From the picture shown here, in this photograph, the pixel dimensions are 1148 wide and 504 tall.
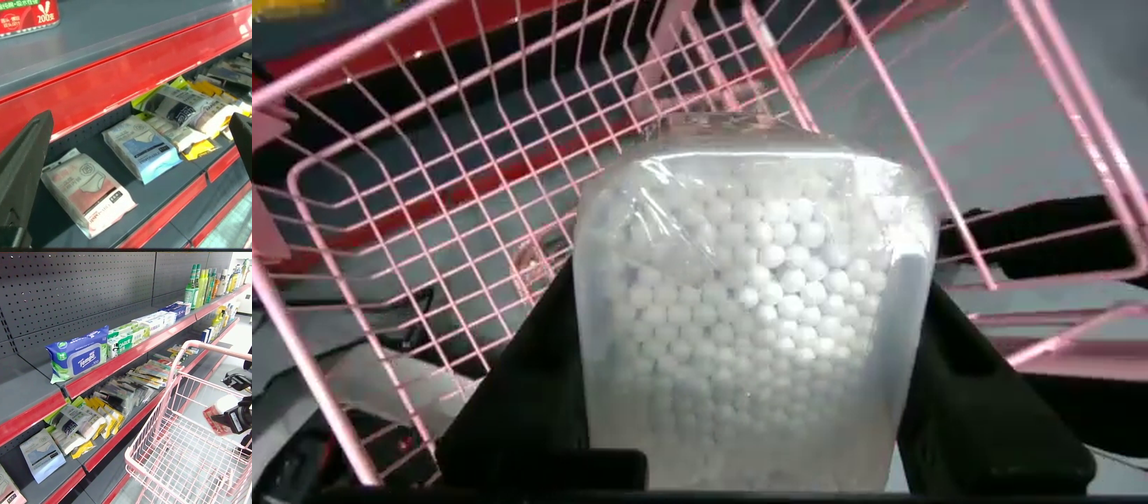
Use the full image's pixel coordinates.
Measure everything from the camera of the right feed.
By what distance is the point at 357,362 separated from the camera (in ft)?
2.266

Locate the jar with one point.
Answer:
[756, 267]

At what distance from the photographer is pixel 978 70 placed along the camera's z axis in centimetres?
118.8

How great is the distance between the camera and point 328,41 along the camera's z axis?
0.485 metres

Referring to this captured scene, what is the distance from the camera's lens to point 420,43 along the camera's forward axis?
1.675ft

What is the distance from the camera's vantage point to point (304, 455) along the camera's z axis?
68.4 centimetres

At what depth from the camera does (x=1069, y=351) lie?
0.283 meters

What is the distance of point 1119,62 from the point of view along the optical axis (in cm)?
123.7

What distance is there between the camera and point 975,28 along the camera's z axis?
1180 mm
